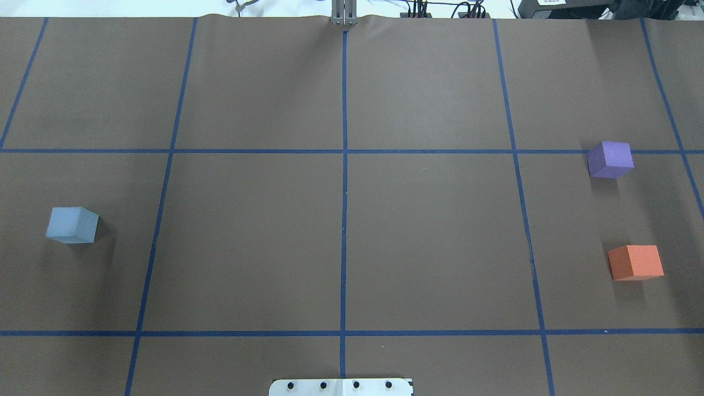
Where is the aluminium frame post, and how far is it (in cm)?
(344, 12), 98.6 cm
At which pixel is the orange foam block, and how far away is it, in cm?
(627, 263), 76.4 cm
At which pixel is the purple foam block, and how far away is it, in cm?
(605, 160), 83.9 cm
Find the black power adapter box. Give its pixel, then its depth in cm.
(528, 9), 114.1 cm
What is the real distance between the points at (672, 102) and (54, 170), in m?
1.49
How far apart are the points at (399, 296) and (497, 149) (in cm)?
41.5
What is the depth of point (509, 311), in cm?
77.8
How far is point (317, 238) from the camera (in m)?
0.83
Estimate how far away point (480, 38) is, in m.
1.03
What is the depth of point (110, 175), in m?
0.87
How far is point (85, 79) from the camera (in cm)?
96.3
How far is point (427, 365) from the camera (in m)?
0.74
